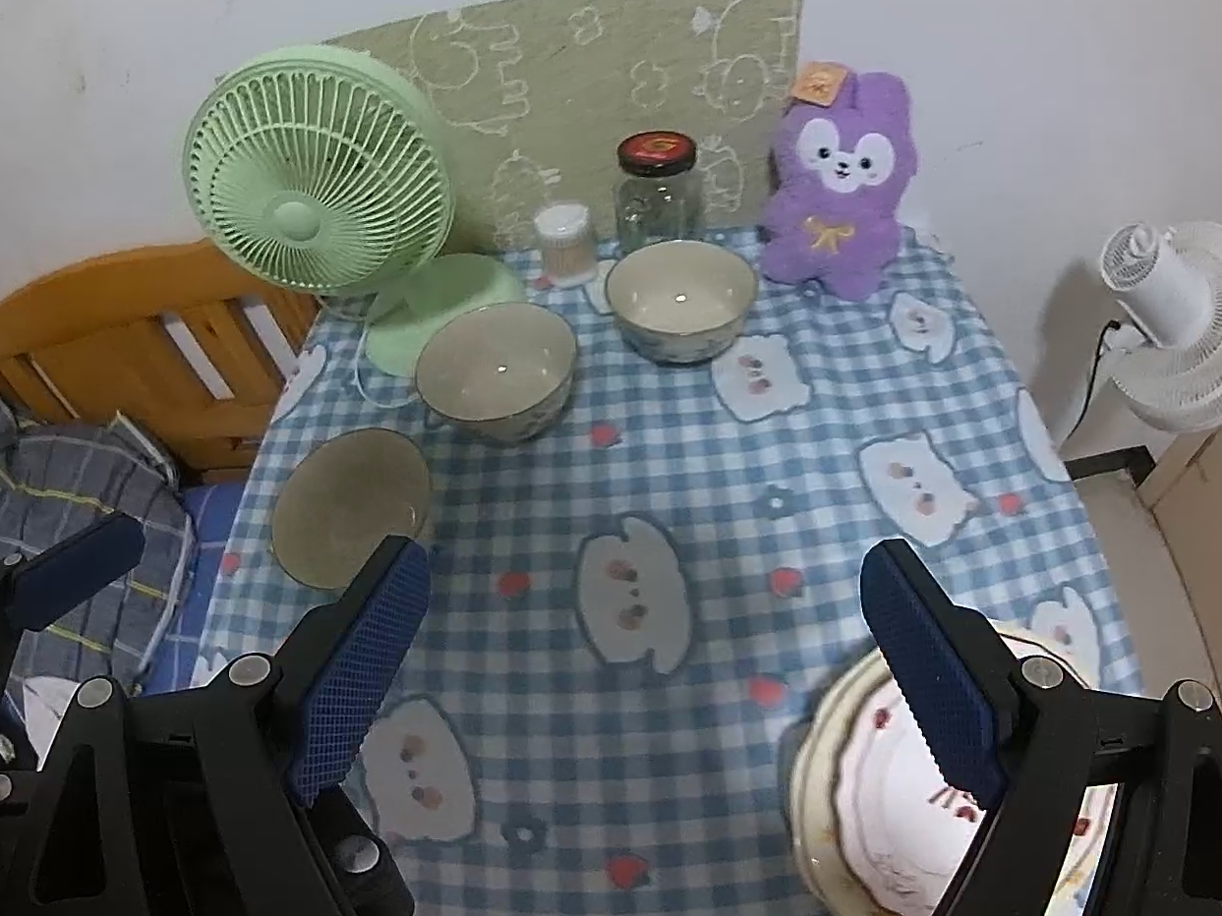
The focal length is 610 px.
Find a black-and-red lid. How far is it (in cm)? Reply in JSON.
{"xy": [646, 151], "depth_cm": 50.8}
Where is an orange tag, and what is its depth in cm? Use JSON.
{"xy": [821, 81], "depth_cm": 49.6}
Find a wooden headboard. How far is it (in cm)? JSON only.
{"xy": [133, 369], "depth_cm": 69.7}
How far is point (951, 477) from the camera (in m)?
0.425
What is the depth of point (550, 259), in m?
0.583
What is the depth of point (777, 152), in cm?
54.3
